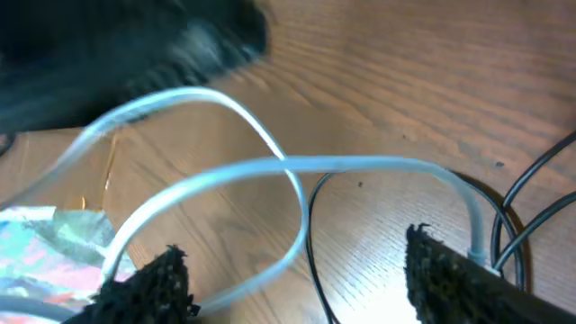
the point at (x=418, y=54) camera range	26.9cm.
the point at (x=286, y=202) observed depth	35.7cm.
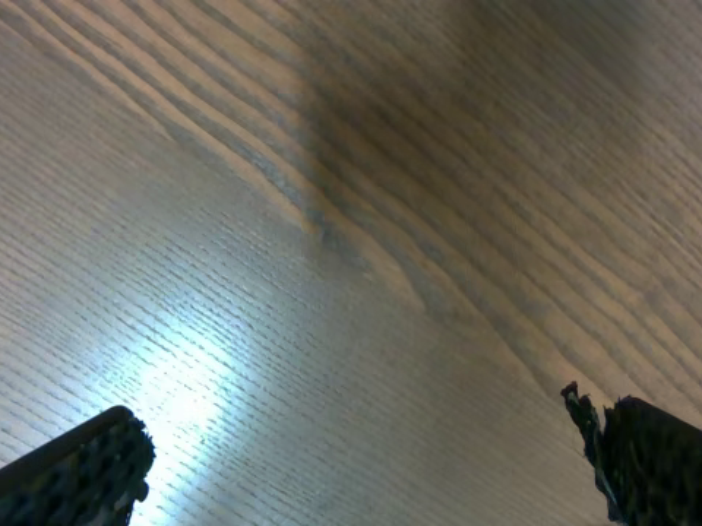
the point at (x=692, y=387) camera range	23.9cm.
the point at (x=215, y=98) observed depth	20.5cm.
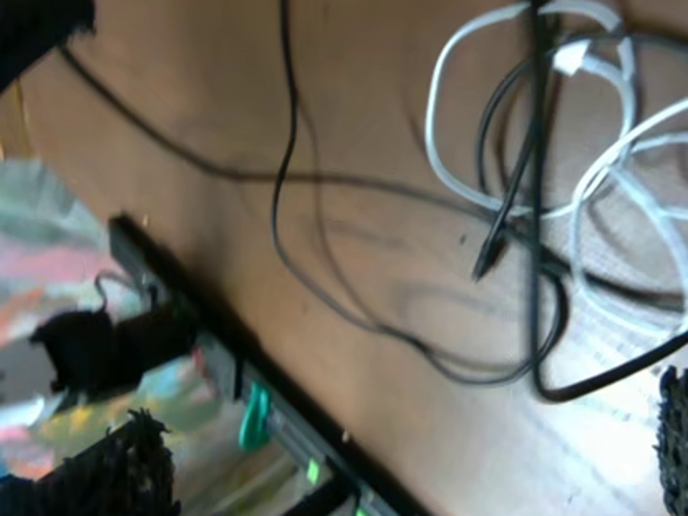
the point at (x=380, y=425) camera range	43.4cm.
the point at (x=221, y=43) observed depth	44.7cm.
